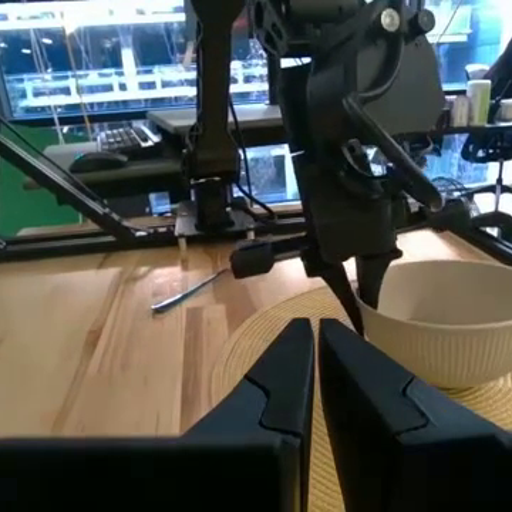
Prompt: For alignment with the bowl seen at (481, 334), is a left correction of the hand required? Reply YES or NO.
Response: NO.

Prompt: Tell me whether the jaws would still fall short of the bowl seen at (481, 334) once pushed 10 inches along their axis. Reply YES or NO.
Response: NO.

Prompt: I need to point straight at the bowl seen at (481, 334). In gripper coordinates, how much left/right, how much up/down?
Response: Right by 4.9 inches, then down by 3.8 inches.

